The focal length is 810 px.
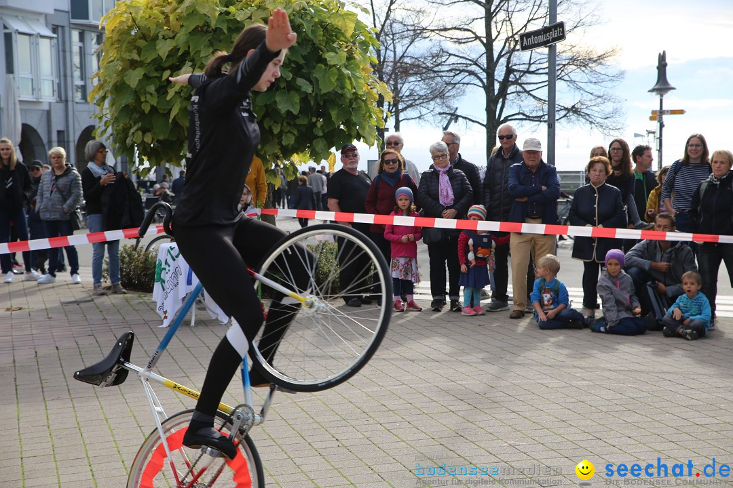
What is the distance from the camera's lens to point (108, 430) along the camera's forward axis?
5.61 m

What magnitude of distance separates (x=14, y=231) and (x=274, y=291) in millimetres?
11192

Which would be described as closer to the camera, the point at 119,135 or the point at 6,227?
the point at 119,135

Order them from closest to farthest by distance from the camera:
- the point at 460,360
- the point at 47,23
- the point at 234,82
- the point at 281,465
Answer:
the point at 234,82, the point at 281,465, the point at 460,360, the point at 47,23

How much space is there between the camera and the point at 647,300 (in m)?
9.16

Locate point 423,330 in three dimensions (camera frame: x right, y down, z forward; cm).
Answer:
(65, 98, 915)

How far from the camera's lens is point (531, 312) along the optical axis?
1028cm

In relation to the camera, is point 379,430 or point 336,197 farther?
point 336,197

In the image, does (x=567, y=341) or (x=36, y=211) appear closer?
(x=567, y=341)

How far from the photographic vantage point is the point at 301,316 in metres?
3.87

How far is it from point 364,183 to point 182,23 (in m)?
3.05

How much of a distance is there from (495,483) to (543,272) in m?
5.11

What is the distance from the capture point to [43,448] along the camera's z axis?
526 centimetres

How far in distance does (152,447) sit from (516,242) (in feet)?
22.5

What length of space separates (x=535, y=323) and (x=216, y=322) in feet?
12.4

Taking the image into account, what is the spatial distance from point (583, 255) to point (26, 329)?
670 cm

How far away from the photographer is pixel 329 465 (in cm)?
487

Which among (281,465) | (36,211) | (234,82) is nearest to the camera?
(234,82)

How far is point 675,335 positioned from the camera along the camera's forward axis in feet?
28.8

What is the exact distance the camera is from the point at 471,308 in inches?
401

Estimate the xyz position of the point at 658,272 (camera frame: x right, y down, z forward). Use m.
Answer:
(3.37, 0.32, 9.29)

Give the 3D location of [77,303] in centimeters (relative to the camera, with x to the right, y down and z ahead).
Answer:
(-398, 83, 1112)

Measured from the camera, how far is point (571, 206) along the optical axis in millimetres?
9984
